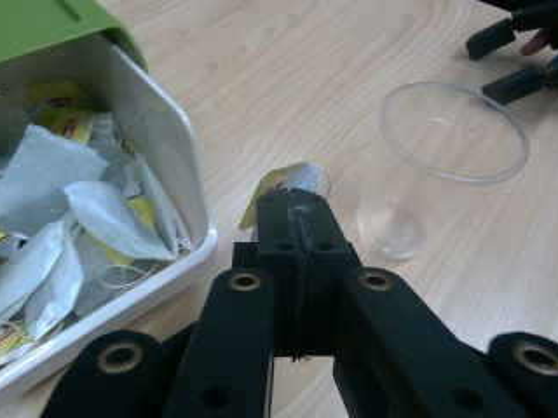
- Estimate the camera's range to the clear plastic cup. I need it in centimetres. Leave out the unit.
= 21.9
